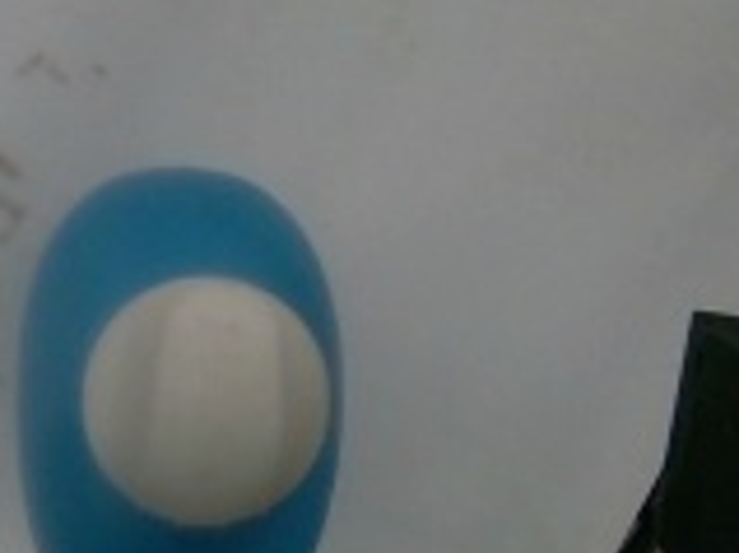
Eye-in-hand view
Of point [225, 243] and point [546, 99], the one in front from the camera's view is point [225, 243].
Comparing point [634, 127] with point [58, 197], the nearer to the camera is point [58, 197].
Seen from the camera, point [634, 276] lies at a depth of 14.1in.
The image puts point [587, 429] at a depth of 13.9in.
